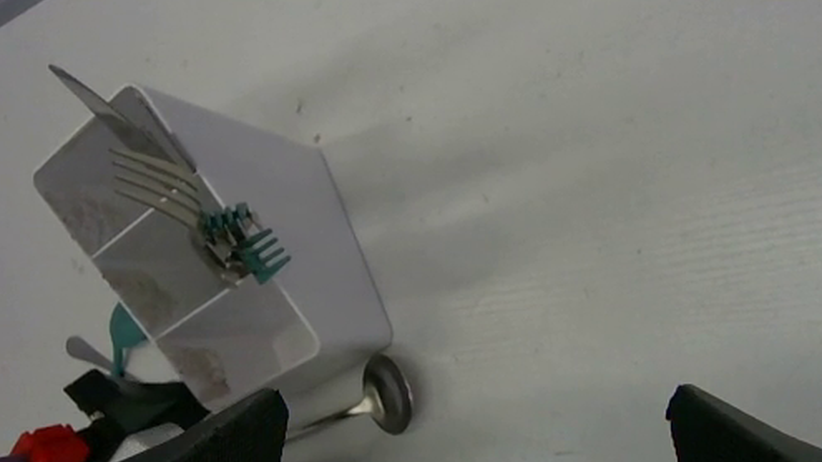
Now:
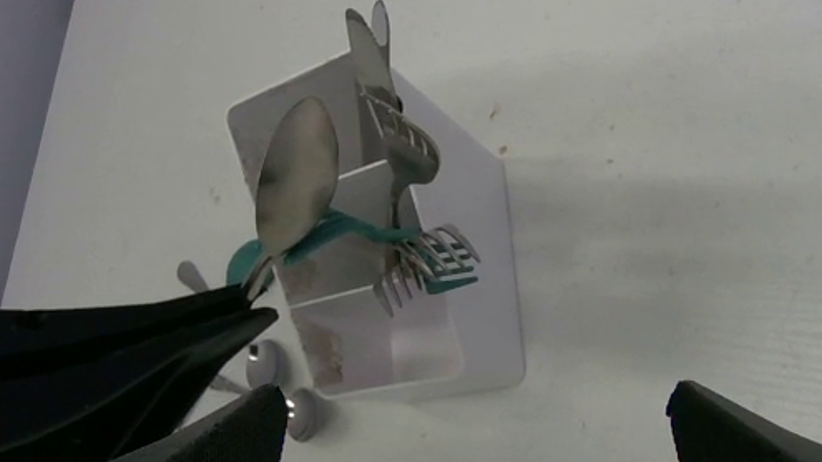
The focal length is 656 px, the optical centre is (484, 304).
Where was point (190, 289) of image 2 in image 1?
[87, 362]
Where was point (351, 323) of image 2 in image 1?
[222, 336]
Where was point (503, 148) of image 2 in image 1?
[317, 136]
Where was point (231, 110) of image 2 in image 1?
[35, 175]
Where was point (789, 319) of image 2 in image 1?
[592, 205]
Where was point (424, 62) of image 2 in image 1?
[224, 80]
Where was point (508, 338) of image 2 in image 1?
[368, 303]
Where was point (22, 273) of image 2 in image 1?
out of view
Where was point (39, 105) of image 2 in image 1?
out of view
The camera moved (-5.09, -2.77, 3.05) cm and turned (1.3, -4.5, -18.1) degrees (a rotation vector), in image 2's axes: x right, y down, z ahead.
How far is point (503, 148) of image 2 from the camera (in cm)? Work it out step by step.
Same point in image 1: (317, 136)
Lens distortion: small
Corrected for the turn = (317, 136) rotated by (-1.3, 4.5, 18.1) degrees = (427, 119)
Shift in x = 427 - 503 = -76 px
Pixels from centre = 427 - 484 = -57 px
Depth = (focal length × move right - pixels from centre × move ahead) / shift = (656 × (-5.09) - (-57) × 3.05) / (-76) = (-3339.04 - (-173.85)) / (-76) = -3165.19 / (-76) = 41.6 cm
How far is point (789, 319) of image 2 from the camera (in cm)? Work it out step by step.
Same point in image 1: (592, 205)
Lens distortion: small
Corrected for the turn = (592, 205) rotated by (-1.3, 4.5, 18.1) degrees = (668, 265)
Shift in x = 668 - 789 = -121 px
Pixels from centre = 668 - 484 = 184 px
Depth = (focal length × move right - pixels from centre × move ahead) / shift = (656 × (-5.09) - 184 × 3.05) / (-121) = (-3339.04 - 561.2) / (-121) = -3900.24 / (-121) = 32.2 cm
